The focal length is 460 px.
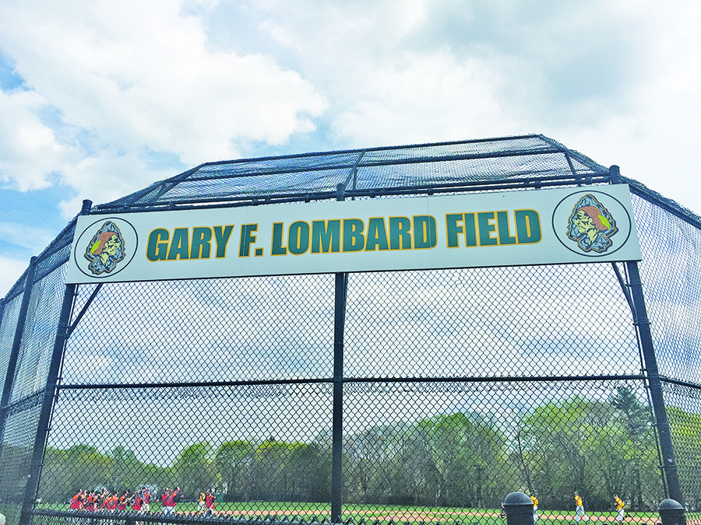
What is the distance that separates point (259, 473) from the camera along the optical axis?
15.4ft

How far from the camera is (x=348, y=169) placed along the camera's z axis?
5824 mm

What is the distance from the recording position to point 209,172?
646 cm

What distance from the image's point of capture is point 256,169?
6355 millimetres

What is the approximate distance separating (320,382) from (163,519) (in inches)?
58.9

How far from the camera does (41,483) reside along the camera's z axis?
4.20 meters

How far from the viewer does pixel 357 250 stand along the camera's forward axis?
14.9ft

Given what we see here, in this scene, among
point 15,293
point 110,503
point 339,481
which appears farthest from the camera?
point 110,503

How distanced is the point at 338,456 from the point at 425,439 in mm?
800

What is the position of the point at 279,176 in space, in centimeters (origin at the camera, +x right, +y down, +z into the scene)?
(-93, -112, 603)

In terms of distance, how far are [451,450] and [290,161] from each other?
442cm

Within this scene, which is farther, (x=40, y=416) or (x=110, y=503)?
(x=110, y=503)

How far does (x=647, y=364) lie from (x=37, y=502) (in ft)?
17.6

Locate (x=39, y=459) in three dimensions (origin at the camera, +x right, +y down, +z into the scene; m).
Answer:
(-2.83, 1.79, 4.19)

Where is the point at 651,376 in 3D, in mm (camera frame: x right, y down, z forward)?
(2393, 910, 3664)

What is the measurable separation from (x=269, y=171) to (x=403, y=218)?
2329 millimetres

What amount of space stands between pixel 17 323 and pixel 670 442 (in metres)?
7.60

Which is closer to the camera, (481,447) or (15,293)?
(481,447)

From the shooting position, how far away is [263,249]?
4.71 m

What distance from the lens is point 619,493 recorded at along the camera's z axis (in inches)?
453

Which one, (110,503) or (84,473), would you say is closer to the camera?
(84,473)

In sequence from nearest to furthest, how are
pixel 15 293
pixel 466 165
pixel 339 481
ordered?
pixel 339 481, pixel 466 165, pixel 15 293

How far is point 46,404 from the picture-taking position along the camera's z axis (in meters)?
4.34
